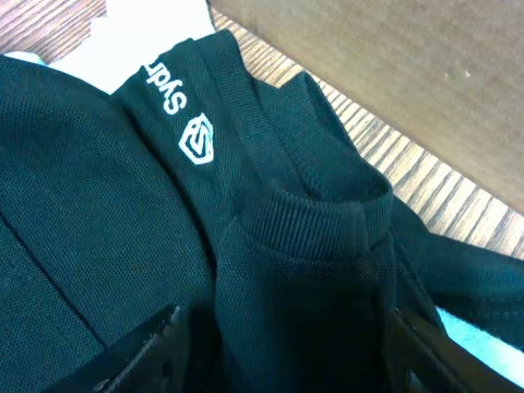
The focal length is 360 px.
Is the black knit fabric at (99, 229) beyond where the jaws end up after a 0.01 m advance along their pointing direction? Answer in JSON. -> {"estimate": true}
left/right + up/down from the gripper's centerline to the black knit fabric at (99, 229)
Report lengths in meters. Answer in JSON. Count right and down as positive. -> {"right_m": -0.060, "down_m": -0.013}
